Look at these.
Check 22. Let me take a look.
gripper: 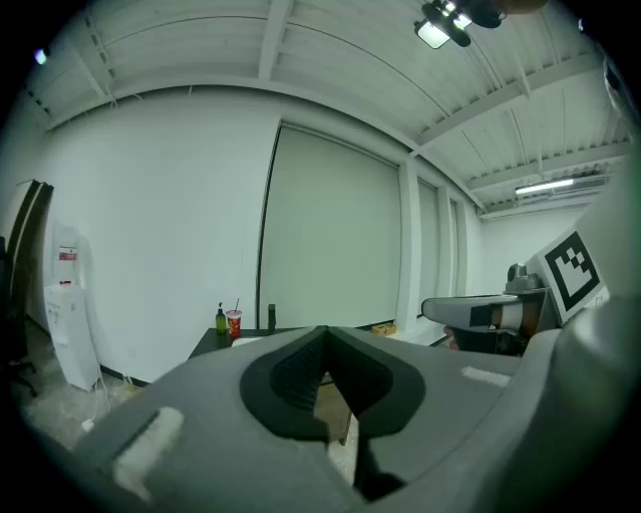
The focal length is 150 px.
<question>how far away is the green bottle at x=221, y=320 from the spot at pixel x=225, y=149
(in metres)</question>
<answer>1.172 meters</answer>
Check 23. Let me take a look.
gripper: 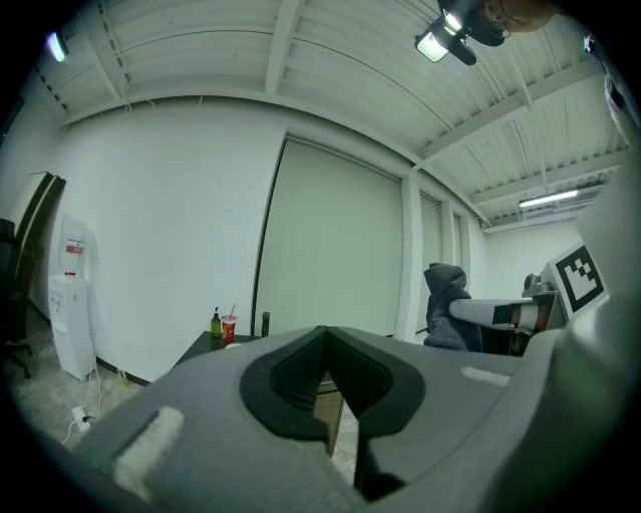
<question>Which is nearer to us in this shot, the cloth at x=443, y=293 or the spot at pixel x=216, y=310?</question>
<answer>the cloth at x=443, y=293</answer>
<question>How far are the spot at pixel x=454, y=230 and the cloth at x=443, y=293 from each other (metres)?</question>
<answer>2.585 meters</answer>
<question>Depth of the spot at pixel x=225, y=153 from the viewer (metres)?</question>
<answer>0.919 meters</answer>
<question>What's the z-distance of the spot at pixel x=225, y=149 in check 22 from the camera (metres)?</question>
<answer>0.864 meters</answer>
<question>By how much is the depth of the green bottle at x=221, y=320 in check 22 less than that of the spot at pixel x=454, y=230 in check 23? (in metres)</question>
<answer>1.133 meters</answer>
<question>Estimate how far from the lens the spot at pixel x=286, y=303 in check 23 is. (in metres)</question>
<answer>1.195 meters</answer>
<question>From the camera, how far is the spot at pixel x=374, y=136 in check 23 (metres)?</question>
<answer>1.226 meters</answer>
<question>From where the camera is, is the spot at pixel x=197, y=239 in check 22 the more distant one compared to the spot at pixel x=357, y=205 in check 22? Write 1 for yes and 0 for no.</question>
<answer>0</answer>
